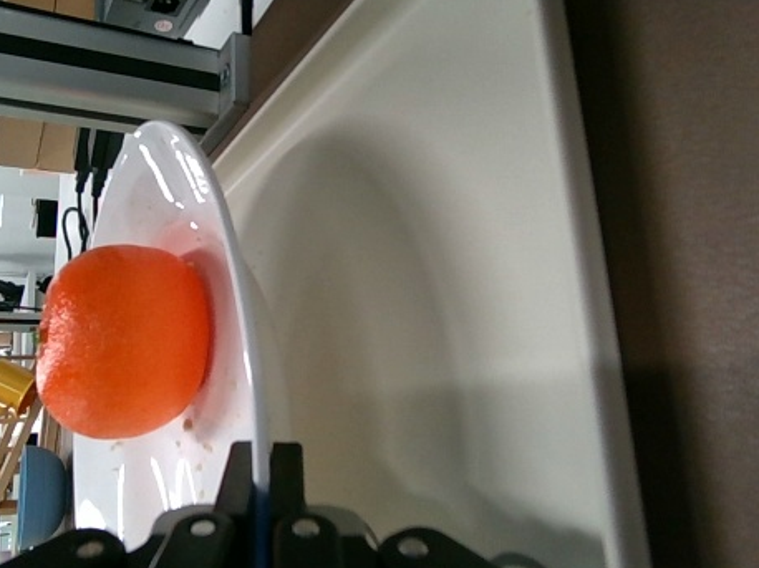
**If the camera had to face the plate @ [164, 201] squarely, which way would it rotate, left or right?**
left

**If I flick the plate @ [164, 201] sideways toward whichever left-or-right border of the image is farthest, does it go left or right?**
right

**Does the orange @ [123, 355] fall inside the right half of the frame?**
no

